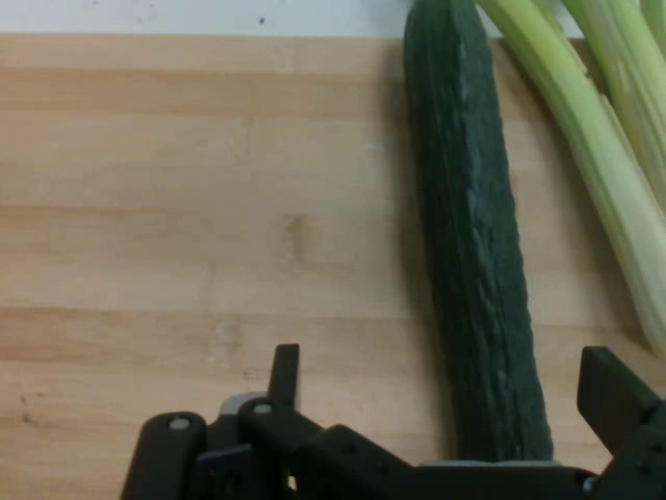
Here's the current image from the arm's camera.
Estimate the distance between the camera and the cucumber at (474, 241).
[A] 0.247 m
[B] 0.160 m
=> A
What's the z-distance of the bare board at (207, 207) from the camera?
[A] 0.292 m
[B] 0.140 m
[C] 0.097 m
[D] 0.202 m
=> A
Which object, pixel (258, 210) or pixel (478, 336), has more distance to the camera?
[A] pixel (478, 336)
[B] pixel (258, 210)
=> B
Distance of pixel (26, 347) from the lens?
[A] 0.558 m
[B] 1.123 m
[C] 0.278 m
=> C
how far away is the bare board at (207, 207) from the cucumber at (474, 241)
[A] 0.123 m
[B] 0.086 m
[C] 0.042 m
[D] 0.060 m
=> A
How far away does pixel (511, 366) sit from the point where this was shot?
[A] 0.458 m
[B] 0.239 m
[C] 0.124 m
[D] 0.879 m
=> B
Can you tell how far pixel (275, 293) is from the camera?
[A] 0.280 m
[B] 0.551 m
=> A
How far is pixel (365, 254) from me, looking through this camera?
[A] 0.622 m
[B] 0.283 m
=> B
